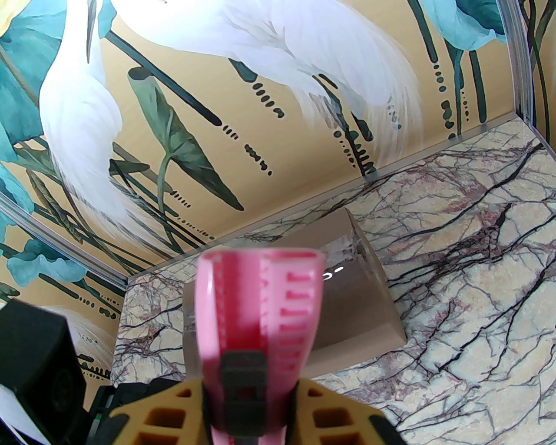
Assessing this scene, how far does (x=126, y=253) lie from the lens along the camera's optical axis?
772mm

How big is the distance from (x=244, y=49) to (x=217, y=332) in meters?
0.396

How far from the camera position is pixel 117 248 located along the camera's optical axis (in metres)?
0.755

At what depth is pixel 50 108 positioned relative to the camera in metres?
0.407

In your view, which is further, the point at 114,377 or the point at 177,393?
the point at 114,377

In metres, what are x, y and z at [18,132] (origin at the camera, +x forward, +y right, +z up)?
(0.436, -0.493, 0.197)

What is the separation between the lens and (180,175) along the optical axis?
0.546 metres

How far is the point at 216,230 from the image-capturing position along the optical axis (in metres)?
0.678

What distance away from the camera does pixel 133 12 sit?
0.976ft

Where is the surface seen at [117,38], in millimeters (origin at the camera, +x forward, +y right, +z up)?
(327, -198, 278)

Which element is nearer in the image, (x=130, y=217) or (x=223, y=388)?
(x=223, y=388)

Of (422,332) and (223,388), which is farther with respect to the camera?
(422,332)

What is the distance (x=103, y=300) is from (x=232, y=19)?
835 millimetres

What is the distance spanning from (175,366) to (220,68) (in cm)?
55.4

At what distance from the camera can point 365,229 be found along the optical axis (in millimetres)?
454

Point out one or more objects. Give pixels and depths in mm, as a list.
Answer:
- pink cutter (260, 295): 71 mm

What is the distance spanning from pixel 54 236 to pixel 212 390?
2.766 feet

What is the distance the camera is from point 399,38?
1.029ft
